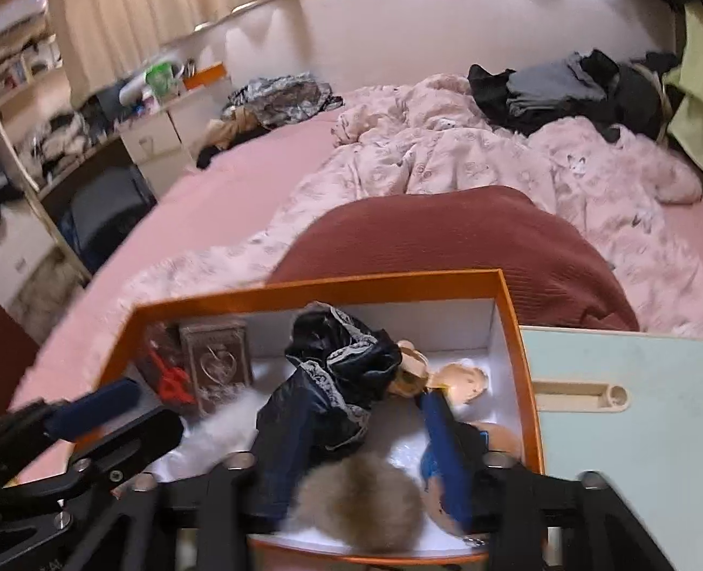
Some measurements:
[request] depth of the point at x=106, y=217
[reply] ~1297 mm
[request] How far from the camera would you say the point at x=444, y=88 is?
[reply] ~744 mm
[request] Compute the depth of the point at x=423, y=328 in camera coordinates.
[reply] ~178 mm
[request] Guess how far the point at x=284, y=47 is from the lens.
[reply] ~1093 mm
